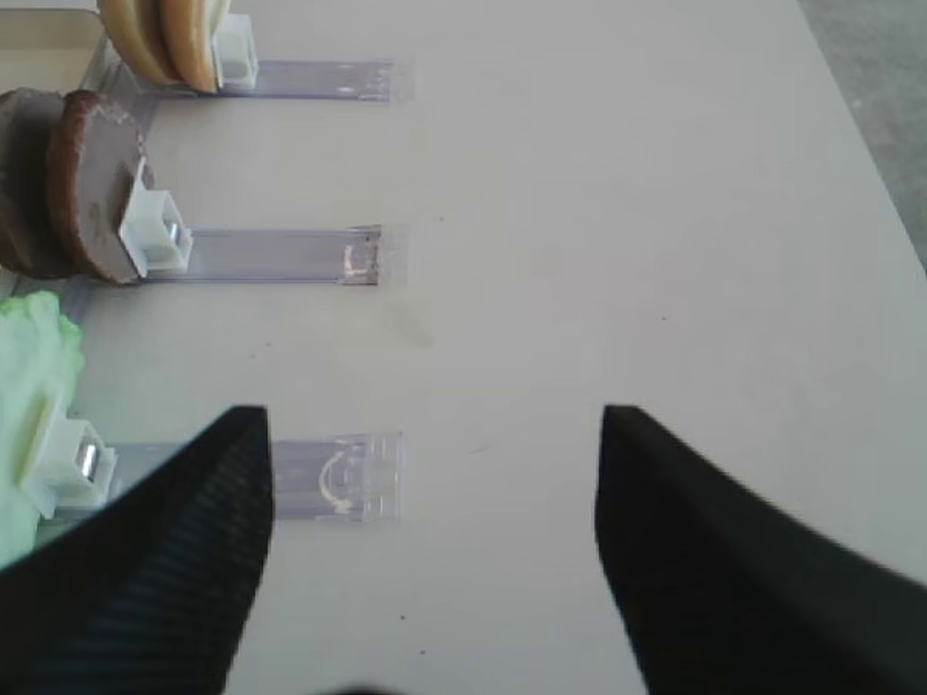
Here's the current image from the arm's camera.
Prompt: Is the spare lettuce leaf at (3,418) positioned to the left or right of the gripper in this frame?
Response: left

Prompt: Depth to the spare lettuce leaf at (3,418), please. Report lengths in m.
Response: 0.241

